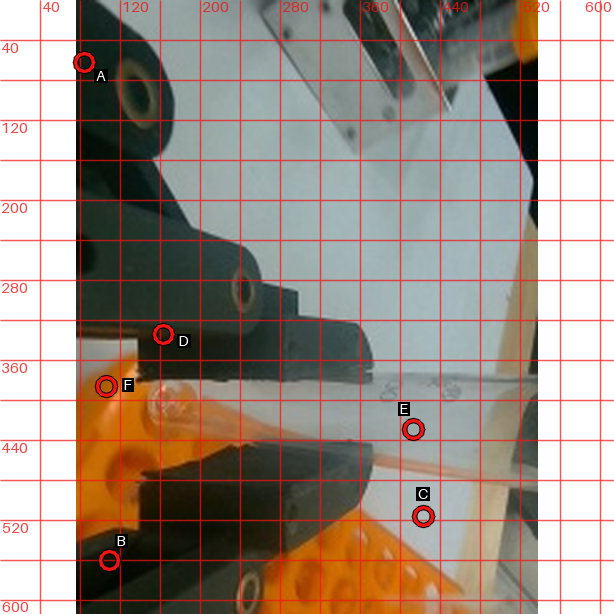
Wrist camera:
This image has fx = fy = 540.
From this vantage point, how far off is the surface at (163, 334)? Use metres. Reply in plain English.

Roughly 0.066 metres.

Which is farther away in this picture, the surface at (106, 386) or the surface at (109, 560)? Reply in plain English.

The farther one is the surface at (106, 386).

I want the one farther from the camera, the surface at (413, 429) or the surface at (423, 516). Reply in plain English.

Probably the surface at (423, 516).

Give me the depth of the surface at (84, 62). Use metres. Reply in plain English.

About 0.055 metres.

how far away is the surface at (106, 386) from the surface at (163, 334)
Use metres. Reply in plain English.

It's about 0.116 metres.

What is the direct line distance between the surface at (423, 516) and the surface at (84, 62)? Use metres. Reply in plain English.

roughly 0.355 metres

